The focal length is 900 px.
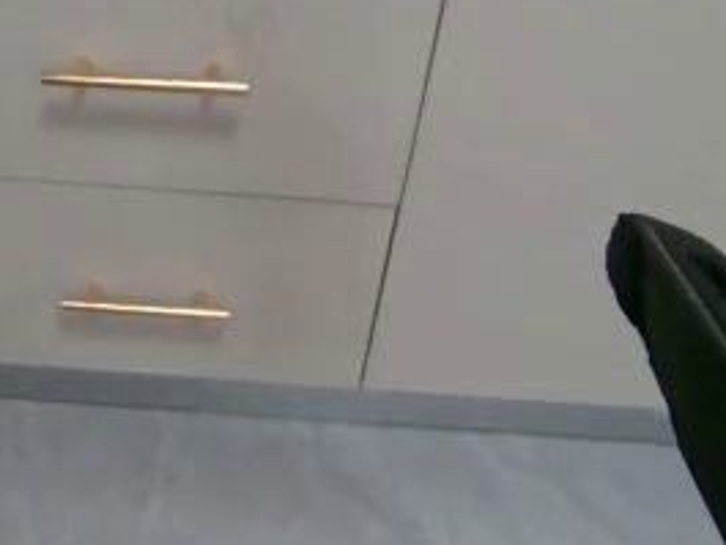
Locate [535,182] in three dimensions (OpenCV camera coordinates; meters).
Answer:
(0.136, -0.074, 0.757)

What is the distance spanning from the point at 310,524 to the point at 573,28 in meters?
0.492

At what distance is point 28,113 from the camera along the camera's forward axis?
25.57 inches

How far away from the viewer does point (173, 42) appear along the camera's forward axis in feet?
2.060

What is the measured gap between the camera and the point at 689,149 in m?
0.753

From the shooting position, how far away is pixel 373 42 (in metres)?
0.650

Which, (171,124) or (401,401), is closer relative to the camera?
(171,124)

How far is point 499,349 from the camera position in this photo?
89.6 cm

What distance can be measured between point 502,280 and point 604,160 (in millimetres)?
142

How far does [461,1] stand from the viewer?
2.093 ft

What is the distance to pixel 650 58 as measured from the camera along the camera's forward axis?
689 millimetres

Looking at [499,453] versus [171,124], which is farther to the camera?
[499,453]

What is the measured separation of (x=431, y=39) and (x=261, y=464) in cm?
44.3

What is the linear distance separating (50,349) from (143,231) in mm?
185

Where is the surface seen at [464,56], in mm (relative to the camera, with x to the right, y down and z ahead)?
(71, -158, 667)

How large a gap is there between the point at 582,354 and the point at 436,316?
0.517 feet

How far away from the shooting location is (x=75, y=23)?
1.991 feet

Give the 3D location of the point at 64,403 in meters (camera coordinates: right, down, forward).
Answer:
(-0.307, 0.136, 0.887)

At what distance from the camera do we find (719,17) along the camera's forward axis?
0.672 m

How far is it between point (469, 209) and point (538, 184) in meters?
0.057
